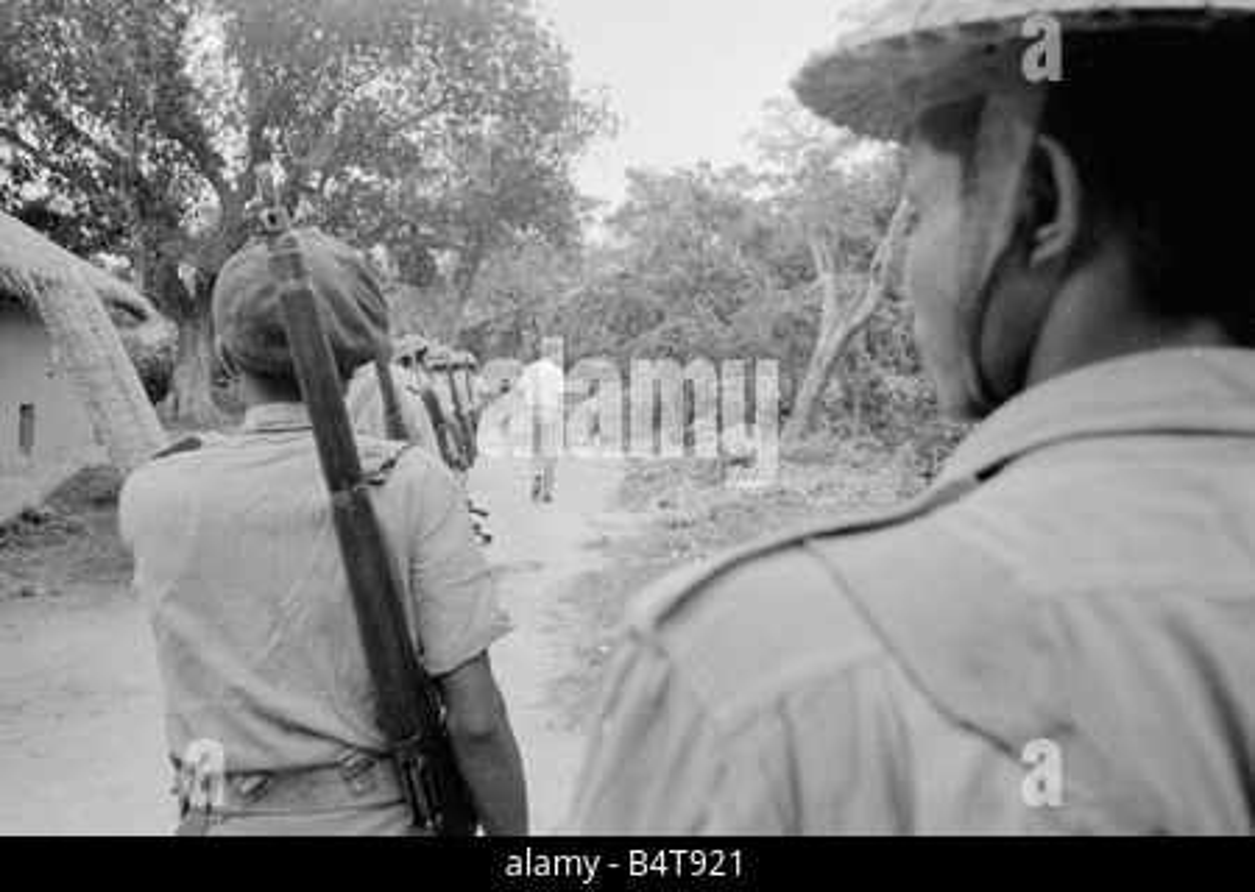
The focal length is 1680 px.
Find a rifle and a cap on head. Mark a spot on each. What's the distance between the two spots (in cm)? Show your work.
Rifle: at (363, 553), depth ≈ 219.2 cm
Cap on head: at (266, 316), depth ≈ 235.4 cm
Gap in the image plane ≈ 35.9 cm
Depth gap = 235.4 - 219.2 = 16.2 cm
Total distance = √(gap in the image plane² + depth gap²) = √(35.9² + 16.2²) = 39.4 cm
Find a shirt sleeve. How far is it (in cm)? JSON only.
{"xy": [450, 581], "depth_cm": 233.0}
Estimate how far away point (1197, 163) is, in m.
1.456
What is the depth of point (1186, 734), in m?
1.345
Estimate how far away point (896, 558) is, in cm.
136.2
